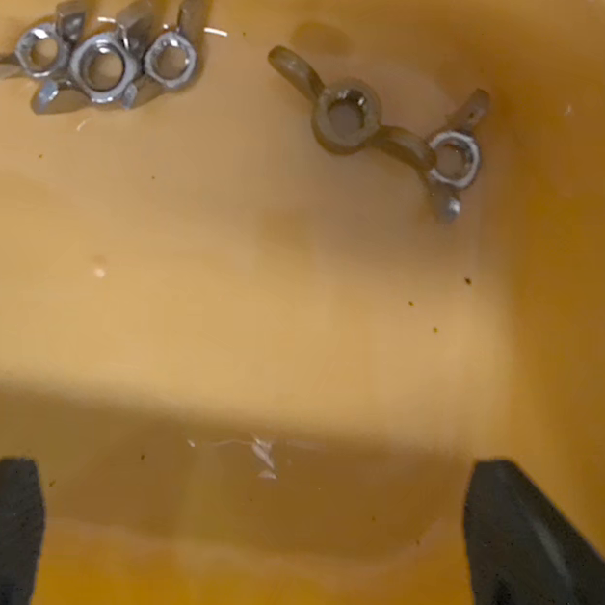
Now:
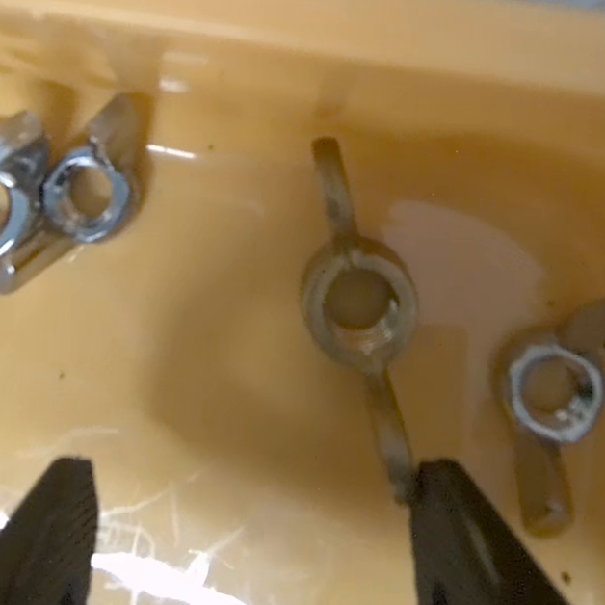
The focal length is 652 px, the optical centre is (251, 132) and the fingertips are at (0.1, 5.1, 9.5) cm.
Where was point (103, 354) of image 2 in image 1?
[182, 162]
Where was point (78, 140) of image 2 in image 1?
[165, 29]
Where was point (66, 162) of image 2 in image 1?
[158, 41]
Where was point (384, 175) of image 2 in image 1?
[350, 45]
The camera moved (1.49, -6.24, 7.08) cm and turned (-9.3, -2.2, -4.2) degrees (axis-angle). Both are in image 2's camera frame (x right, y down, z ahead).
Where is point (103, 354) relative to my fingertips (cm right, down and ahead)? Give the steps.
Same point in image 1: (182, 162)
Lens distortion: small
Corrected for the turn = (182, 162) rotated by (9.3, 2.2, 4.2) degrees = (209, 52)
Shift in y = 52 - 354 = -302 px
Pixels from centre = 52 - 132 = -80 px
Depth = (focal length · move down - pixels from centre · move ahead) / shift = (652 · (-6.24) - (-80) · 7.08) / (-302) = (-4068.48 - (-566.4)) / (-302) = -3502.08 / (-302) = 11.6 cm
Right of the camera ≈ -2.6 cm
Down from the camera ≈ 3.7 cm
Offset = (right, down, depth) - fingertips = (-2.6, 3.7, 11.6) - (0.1, 5.1, 9.5) = (-2.7, -1.4, 2.1) cm
If I closed now, would that point be between the fingertips? no
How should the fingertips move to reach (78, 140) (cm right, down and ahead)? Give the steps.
Same point in image 1: (165, 29)
Lens distortion: small
Corrected for the turn = (165, 29) rotated by (9.3, 2.2, 4.2) degrees = (199, -88)
Shift in y = -88 - 140 = -228 px
Pixels from centre = -88 - 132 = -220 px
Depth = (focal length · move down - pixels from centre · move ahead) / shift = (652 · (-6.24) - (-220) · 7.08) / (-228) = (-4068.48 - (-1557.6)) / (-228) = -2510.88 / (-228) = 11.0 cm
Right of the camera = (x - centre x) · depth / focal length = (78 - 251) · 11.0 / 652 = -2.9 cm
Down from the camera = (y - centre y) · depth / focal length = (140 - 132) · 11.0 / 652 = 0.1 cm
Offset = (right, down, depth) - fingertips = (-2.9, 0.1, 11.0) - (0.1, 5.1, 9.5) = (-3.0, -5.0, 1.5) cm
If I closed now, would that point be between the fingertips? no
